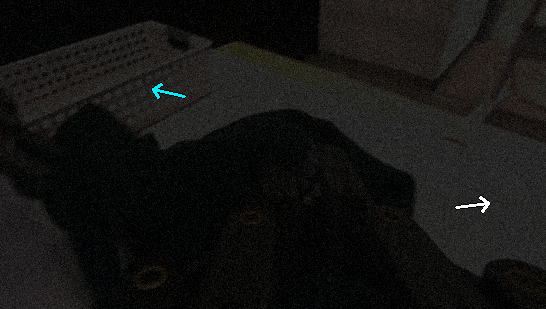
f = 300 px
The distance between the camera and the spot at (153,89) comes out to 0.432 meters.
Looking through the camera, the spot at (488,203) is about 0.312 meters away.
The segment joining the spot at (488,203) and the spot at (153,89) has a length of 0.436 meters.
